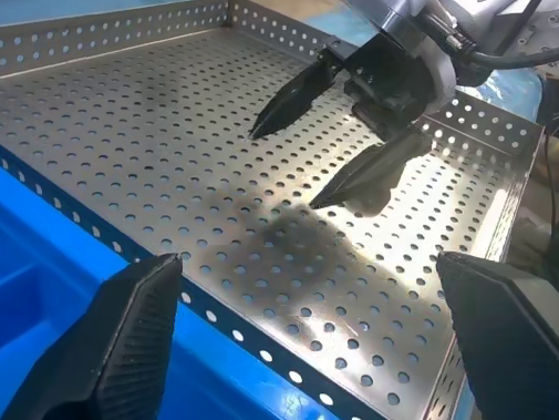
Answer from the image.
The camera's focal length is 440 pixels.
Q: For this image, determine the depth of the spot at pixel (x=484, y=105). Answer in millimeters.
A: 466 mm
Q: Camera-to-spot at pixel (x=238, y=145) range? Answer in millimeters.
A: 354 mm
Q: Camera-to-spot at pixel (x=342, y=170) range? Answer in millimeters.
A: 284 mm
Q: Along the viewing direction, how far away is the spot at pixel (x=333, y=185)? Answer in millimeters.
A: 281 mm
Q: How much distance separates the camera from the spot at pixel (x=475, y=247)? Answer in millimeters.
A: 317 mm
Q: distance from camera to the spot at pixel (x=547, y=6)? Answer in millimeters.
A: 245 mm
